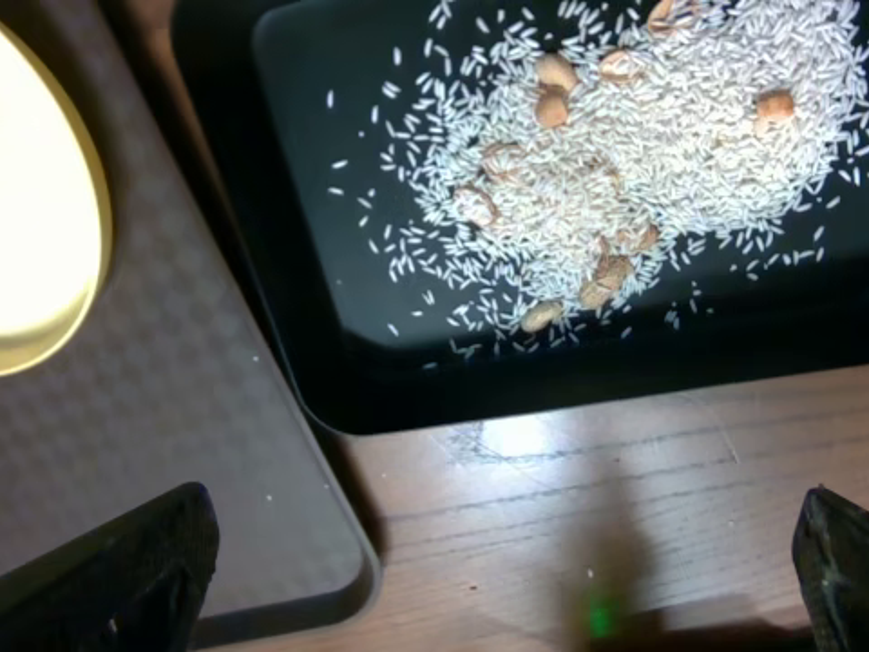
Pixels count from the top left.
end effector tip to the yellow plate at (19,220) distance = 30.3 cm.
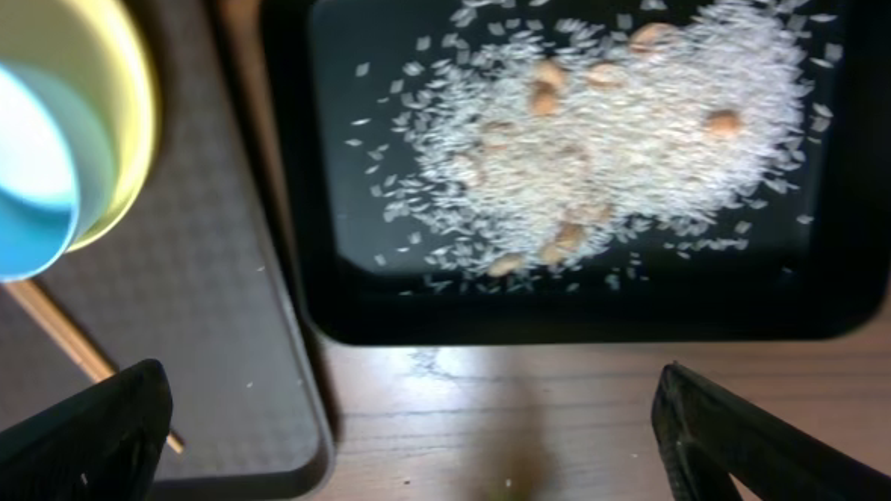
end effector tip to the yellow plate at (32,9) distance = 30.1 cm.
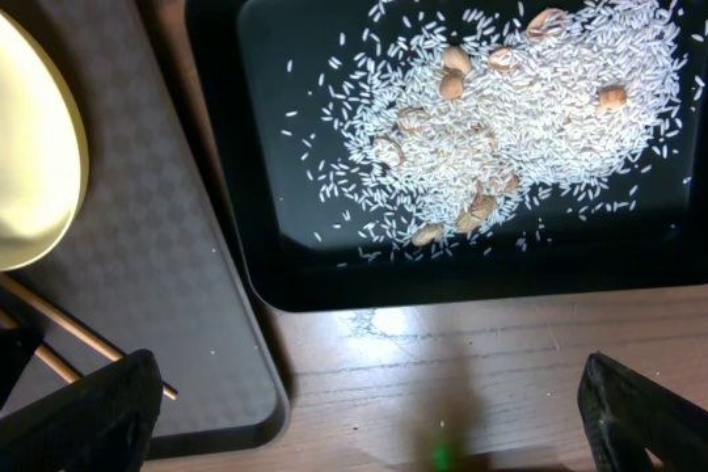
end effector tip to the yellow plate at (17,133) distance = 30.5 cm.
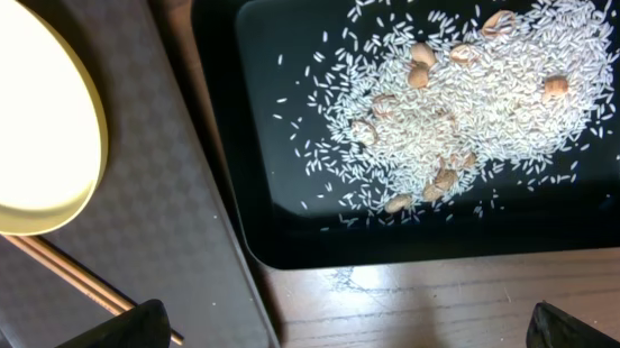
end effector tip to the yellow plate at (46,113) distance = 30.5 cm.
